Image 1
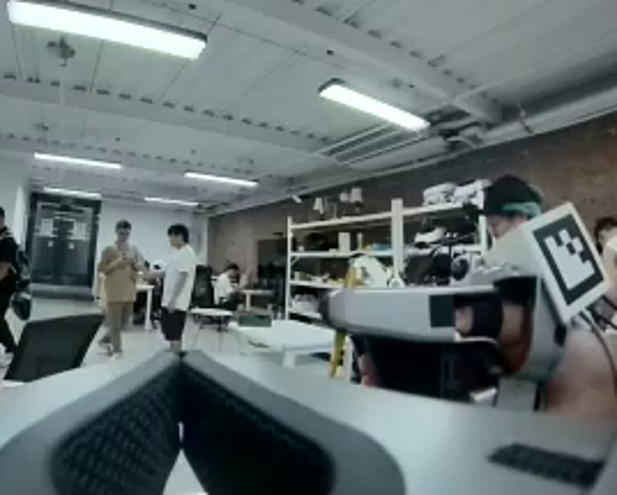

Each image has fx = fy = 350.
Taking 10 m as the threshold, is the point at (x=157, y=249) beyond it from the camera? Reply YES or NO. NO.
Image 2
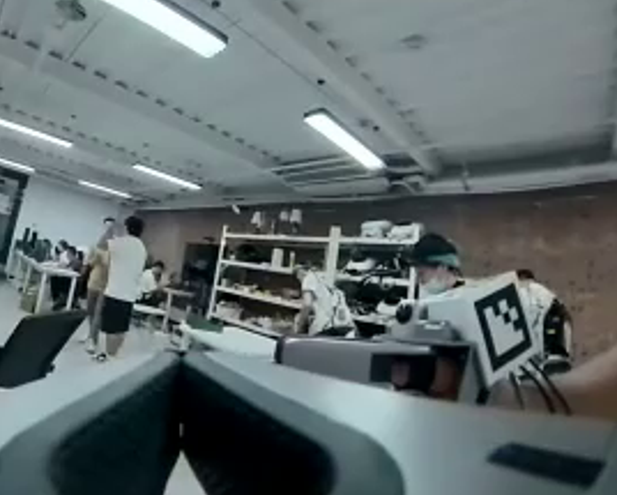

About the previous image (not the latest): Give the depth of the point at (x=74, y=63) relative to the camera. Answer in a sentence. The point at (x=74, y=63) sits about 2.21 m away.
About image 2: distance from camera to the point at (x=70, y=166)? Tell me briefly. About 3.93 m.
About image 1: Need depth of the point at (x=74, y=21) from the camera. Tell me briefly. About 1.32 m.
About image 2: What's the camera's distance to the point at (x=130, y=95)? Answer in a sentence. It's 2.91 m away.
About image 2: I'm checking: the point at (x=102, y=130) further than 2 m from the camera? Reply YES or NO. YES.
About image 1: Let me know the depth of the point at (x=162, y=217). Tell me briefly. 5.05 m, roughly.
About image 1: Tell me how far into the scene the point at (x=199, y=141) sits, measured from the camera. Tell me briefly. About 4.36 m from the camera.
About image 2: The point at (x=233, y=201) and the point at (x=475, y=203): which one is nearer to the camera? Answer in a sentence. It's the point at (x=475, y=203).
